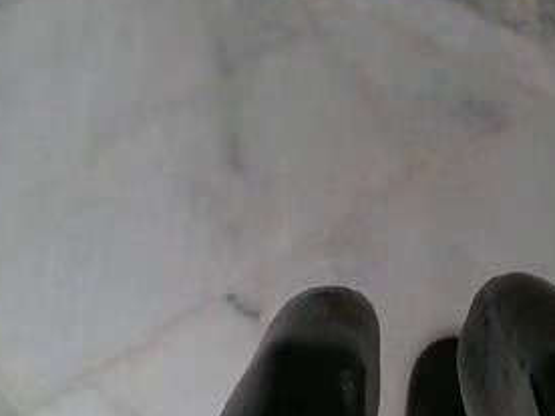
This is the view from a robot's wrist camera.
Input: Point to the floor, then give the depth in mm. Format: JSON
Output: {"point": [17, 103], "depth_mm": 747}
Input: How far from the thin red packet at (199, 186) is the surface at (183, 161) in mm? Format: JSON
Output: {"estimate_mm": null}
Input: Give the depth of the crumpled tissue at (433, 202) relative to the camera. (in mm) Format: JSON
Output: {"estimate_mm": null}
